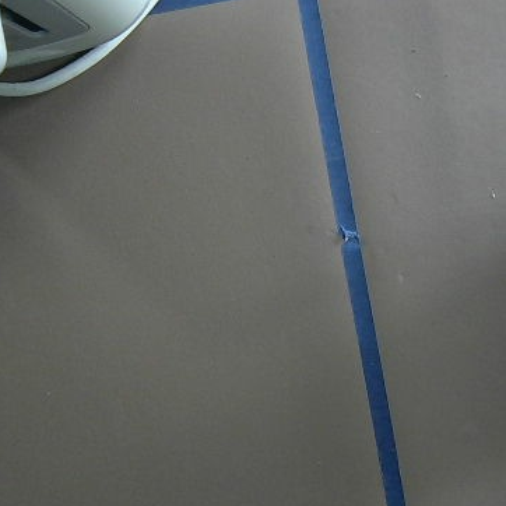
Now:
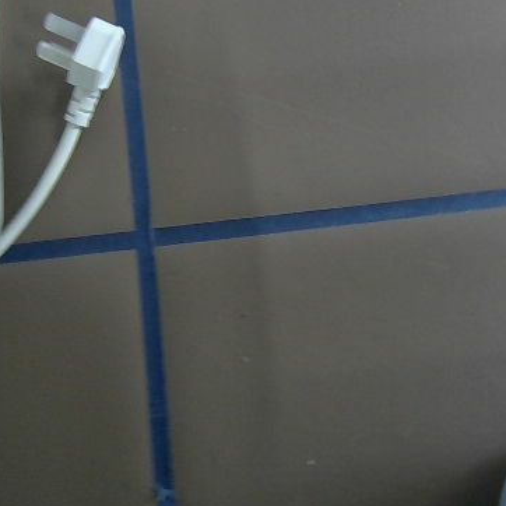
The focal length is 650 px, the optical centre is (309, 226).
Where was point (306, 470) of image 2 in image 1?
[489, 203]
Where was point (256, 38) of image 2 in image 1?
out of view
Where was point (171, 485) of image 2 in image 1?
[354, 226]
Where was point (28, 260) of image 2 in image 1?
[185, 8]
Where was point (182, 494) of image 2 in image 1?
[366, 233]
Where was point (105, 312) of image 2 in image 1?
[271, 56]
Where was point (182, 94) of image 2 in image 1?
out of view
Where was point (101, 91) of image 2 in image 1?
out of view
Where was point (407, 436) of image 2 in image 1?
out of view
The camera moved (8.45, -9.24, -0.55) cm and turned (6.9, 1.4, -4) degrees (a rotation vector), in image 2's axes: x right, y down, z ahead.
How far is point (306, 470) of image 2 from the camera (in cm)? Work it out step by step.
In image 1: (489, 203)
Lens distortion: small
Corrected for the turn = (489, 203) rotated by (-6.9, -1.4, 4) degrees = (471, 293)
Parallax in y = 293 - 470 = -177 px
Pixels from centre = 293 - 226 = 67 px
Depth = (focal length * move down - pixels from centre * move ahead) / parallax = (650 * (-9.24) - 67 * (-0.55)) / (-177) = (-6006 - (-36.85)) / (-177) = -5969.15 / (-177) = 33.7 cm
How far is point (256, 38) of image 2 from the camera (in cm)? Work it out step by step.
In image 1: out of view, so can't triangulate
Depth by eye ~ 35.4 cm
